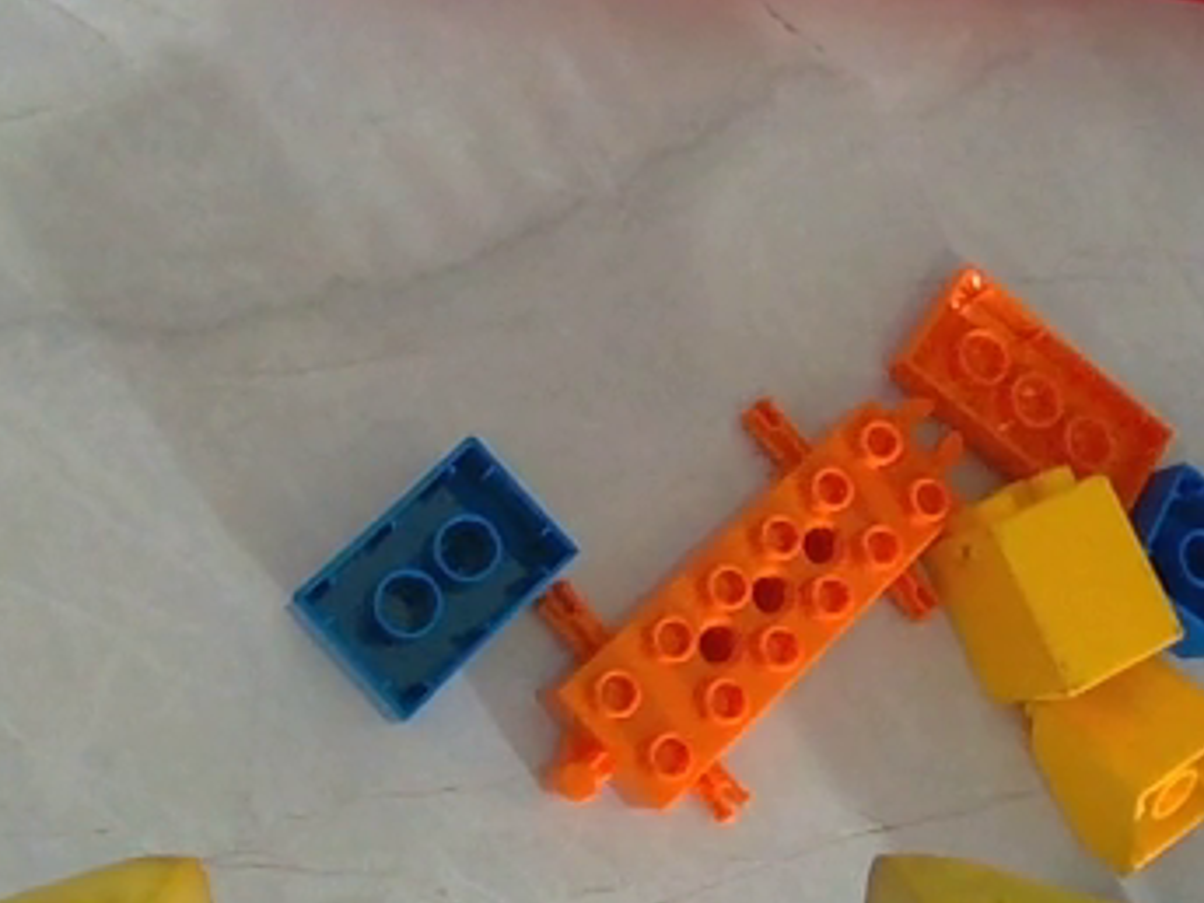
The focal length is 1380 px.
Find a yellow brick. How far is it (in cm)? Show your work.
Location: (1048, 586)
Opposite edges: (1001, 490), (1095, 685)
Apparent span = √((1095 − 1001)² + (685 − 490)²) = 216 px
Physical span ≈ 4.4 cm
Distance from the camera = focal length × physical span / apparent span = 1380 × 4.4 / 216 = 28.1 cm
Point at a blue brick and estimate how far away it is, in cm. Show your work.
Location: (456, 558)
Opposite edges: (343, 662), (527, 495)
Apparent span = √((527 − 343)² + (662 − 495)²) = 248 px
Physical span ≈ 4.8 cm
Distance from the camera = focal length × physical span / apparent span = 1380 × 4.8 / 248 = 26.7 cm
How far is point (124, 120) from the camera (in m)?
0.29
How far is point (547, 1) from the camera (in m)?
0.33
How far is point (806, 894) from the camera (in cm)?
28.8
